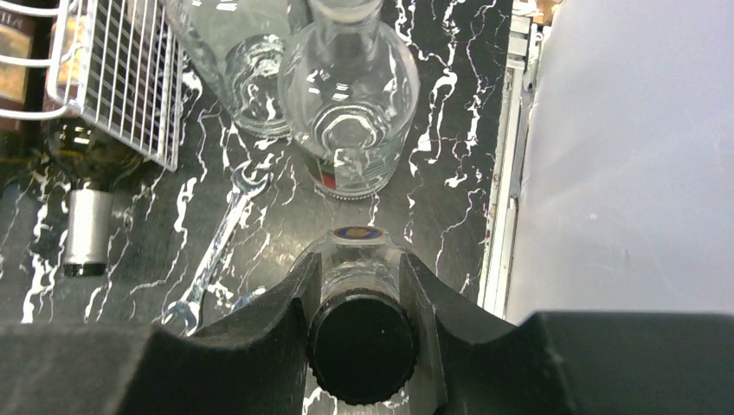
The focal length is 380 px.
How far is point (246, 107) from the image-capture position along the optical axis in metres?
0.314

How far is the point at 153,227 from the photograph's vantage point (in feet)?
1.145

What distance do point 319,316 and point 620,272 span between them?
0.657 feet

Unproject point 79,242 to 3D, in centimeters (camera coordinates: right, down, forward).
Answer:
(-22.7, 2.5, 29.2)

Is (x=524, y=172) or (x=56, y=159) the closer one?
(x=56, y=159)

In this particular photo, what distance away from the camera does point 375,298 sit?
9.5cm

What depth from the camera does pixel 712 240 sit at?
16.3 cm

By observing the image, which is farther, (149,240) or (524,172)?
(524,172)

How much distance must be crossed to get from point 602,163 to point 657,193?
62mm

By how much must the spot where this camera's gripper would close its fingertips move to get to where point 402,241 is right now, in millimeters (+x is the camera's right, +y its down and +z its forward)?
(34, 10, 207)

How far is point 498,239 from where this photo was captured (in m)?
0.364

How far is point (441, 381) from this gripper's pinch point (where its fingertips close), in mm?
81

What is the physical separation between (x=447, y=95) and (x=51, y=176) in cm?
39.6

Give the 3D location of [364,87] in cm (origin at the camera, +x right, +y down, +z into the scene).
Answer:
(-0.2, -7.2, 21.8)

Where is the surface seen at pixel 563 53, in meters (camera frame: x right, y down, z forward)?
(0.196, -0.159, 0.373)

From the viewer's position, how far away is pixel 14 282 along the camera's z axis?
0.334 meters

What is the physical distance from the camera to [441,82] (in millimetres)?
390

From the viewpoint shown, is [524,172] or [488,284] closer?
[488,284]

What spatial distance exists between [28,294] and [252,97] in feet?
0.891

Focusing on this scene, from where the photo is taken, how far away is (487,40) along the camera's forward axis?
1.321 ft

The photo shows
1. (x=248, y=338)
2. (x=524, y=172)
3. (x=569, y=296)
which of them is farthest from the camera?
(x=524, y=172)

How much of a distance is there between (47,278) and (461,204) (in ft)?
1.277

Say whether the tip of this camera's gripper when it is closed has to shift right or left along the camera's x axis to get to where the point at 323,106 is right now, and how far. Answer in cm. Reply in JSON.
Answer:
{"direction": "left", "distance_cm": 2.5}

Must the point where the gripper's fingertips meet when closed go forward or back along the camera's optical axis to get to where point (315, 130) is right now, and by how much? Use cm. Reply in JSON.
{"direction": "forward", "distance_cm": 8.8}

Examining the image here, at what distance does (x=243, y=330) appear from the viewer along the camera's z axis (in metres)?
0.073

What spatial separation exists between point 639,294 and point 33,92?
47.0cm

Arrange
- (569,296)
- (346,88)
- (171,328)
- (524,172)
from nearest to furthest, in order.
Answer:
(346,88)
(569,296)
(171,328)
(524,172)
